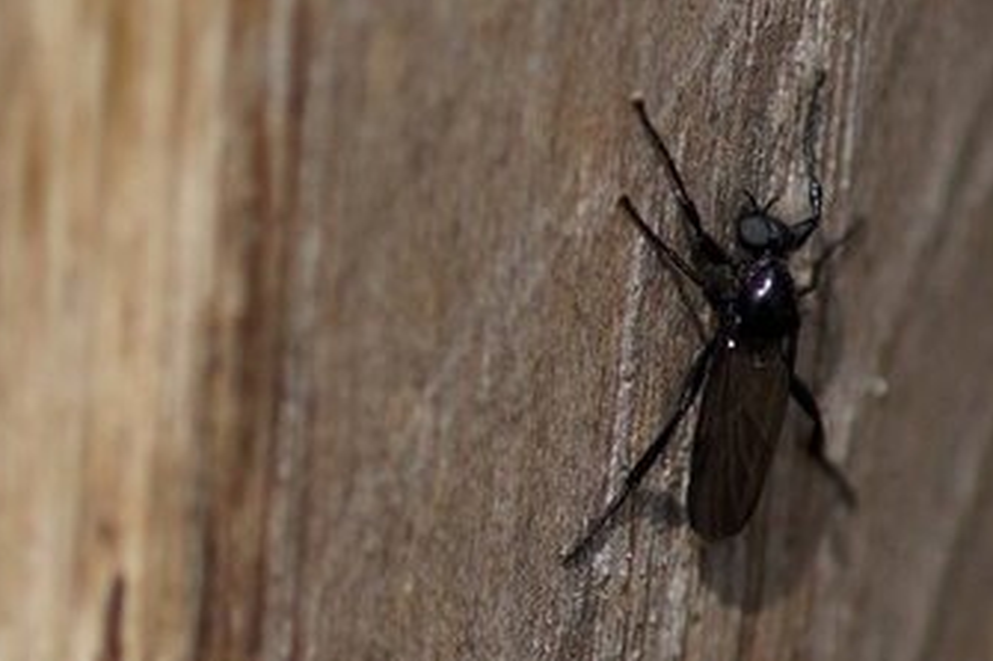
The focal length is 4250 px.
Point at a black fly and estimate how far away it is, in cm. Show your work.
Position in the image: (736, 354)
Edge pixels: (712, 537), (819, 75)
Span in the image = sqrt((819 - 712)**2 + (537 - 75)**2) = 474 px
Real span ~ 1.6 cm
Depth = focal length * real span / span in the image = 4250 * 1.6 / 474 = 14.3 cm
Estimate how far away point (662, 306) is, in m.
0.13
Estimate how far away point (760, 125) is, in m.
0.13
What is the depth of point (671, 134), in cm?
12.6
